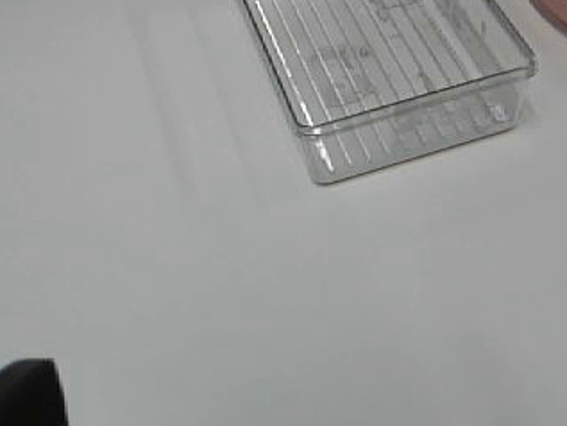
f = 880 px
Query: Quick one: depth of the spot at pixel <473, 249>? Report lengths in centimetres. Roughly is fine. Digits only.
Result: 44
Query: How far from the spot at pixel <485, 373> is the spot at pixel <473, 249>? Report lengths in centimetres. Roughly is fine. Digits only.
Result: 7
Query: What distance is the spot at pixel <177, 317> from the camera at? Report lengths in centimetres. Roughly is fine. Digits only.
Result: 43
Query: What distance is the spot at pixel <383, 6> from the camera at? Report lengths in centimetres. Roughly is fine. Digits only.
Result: 56
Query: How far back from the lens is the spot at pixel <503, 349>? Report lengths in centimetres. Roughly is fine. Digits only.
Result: 40
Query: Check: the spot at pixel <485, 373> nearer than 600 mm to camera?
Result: yes
